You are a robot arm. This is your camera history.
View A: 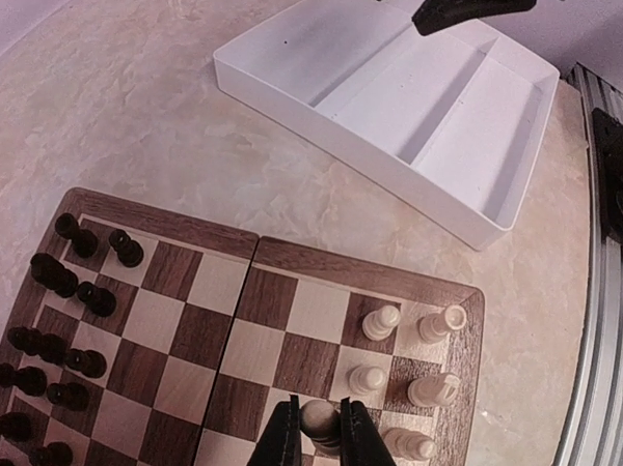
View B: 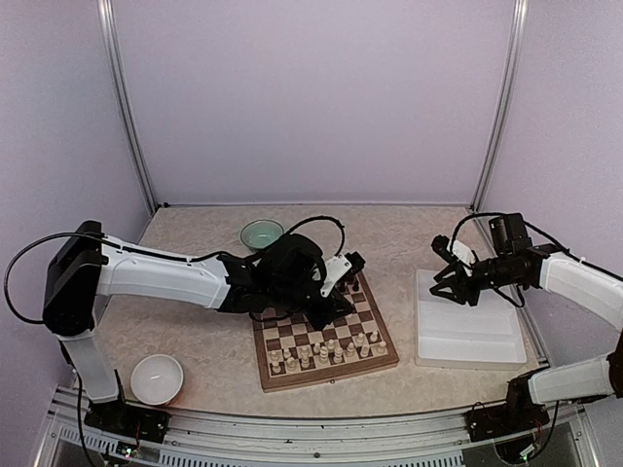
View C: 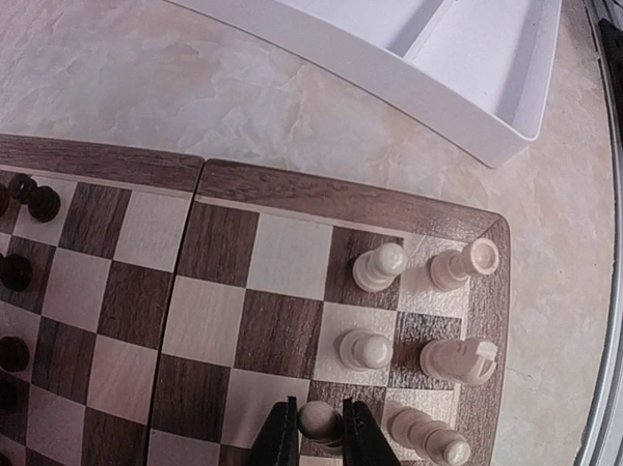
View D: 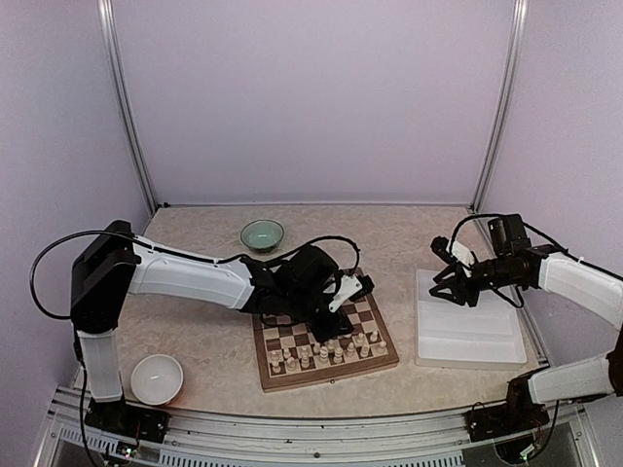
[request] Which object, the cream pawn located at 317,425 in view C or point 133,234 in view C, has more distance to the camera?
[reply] point 133,234 in view C
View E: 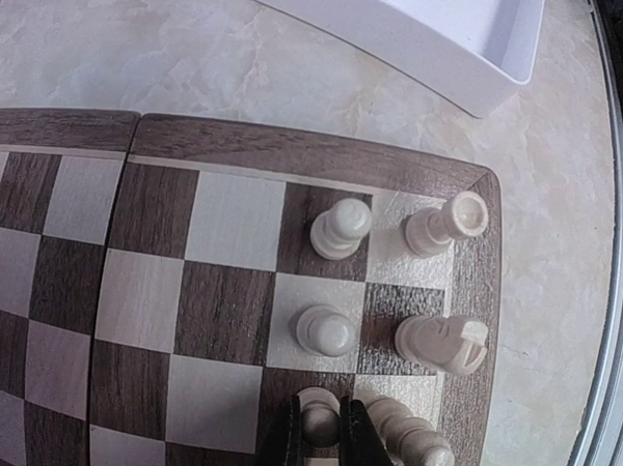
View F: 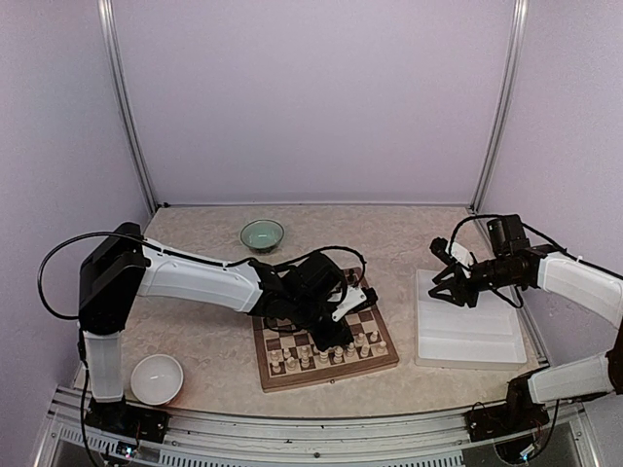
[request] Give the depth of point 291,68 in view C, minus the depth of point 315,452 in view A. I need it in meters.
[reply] 0.037 metres
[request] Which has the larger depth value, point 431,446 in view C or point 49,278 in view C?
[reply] point 49,278 in view C
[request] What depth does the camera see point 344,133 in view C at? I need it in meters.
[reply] 0.190 metres
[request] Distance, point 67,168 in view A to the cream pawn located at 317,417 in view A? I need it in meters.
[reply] 0.279 metres
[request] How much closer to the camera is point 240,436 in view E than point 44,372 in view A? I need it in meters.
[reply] 0.059 metres
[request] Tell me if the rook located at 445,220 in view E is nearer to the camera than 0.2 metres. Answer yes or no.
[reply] yes
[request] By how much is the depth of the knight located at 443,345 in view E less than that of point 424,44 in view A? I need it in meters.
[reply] 0.270 metres
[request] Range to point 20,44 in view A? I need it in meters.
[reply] 0.329 metres
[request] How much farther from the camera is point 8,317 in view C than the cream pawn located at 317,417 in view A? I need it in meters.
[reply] 0.033 metres
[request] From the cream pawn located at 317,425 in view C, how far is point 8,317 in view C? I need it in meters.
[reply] 0.141 metres
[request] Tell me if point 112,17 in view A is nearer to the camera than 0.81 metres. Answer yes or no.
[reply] yes
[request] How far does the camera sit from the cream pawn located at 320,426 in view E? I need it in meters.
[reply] 0.084 metres
